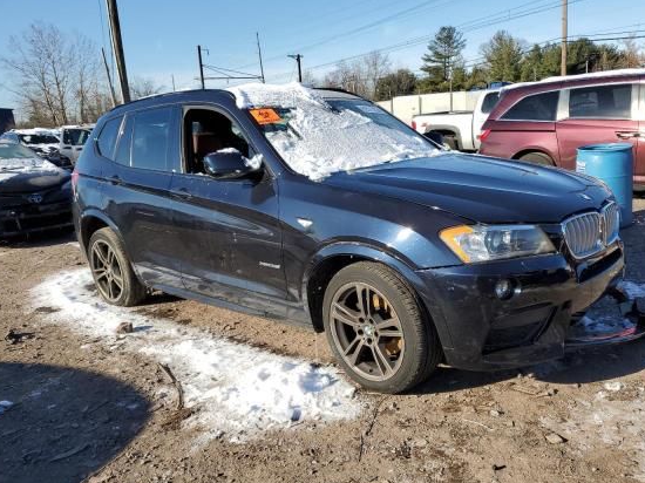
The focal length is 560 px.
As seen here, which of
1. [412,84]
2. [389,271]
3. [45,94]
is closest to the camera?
[389,271]

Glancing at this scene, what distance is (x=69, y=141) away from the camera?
21.1 m

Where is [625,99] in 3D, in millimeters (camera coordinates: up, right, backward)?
(1981, 4216, -7713)

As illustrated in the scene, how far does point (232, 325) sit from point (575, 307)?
8.65 ft

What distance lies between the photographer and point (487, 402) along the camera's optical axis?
9.88ft

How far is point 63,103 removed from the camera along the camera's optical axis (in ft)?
185

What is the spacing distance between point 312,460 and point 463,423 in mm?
798

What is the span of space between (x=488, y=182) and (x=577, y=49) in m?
62.9

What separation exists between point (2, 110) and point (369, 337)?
194 ft

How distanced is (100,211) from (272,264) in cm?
227

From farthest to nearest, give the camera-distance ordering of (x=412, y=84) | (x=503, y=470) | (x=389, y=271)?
(x=412, y=84), (x=389, y=271), (x=503, y=470)

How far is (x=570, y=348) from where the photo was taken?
9.44 feet

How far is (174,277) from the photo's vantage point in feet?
14.2

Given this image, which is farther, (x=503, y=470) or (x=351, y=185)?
(x=351, y=185)

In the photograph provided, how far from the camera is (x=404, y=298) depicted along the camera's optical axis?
2841 millimetres

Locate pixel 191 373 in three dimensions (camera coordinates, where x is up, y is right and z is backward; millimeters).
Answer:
(-862, -852, -3687)

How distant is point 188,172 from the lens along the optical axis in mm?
4091

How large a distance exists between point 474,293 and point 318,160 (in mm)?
1394

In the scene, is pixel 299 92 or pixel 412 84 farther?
pixel 412 84

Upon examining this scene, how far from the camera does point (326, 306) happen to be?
327 cm

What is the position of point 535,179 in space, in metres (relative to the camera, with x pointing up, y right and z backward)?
(0.37, 1.28, -3.34)

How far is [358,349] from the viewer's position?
3.21 metres

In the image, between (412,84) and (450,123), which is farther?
(412,84)
